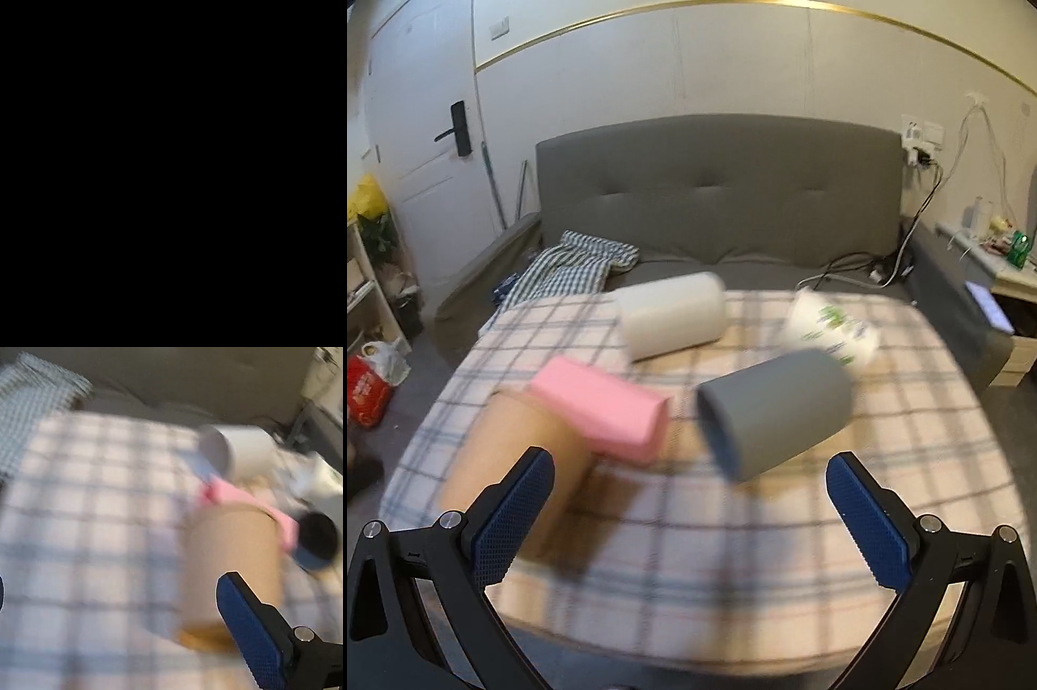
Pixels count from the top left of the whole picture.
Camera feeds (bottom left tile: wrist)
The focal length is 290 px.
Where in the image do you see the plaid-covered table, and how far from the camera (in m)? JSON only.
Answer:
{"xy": [91, 531], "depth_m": 0.257}

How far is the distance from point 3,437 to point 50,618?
22.01 inches

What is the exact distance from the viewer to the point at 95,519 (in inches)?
10.57

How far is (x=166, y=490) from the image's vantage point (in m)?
0.33

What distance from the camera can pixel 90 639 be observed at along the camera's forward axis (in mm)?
190

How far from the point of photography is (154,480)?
0.34 meters

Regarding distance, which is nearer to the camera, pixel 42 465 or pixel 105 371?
pixel 42 465

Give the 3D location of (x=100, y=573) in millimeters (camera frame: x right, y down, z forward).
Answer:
(-57, 46, 230)

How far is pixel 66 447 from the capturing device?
1.084 feet

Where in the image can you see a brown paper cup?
(232, 567)

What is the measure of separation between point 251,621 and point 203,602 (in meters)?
0.11

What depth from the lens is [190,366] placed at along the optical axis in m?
0.90

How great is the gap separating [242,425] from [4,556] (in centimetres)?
101.5

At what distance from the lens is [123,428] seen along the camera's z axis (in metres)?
0.40

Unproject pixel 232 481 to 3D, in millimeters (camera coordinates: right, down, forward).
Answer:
(79, -45, 360)

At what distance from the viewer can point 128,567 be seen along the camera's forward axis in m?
0.24

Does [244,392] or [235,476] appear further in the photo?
[244,392]

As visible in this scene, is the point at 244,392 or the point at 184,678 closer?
the point at 184,678

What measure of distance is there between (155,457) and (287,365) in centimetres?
87.2
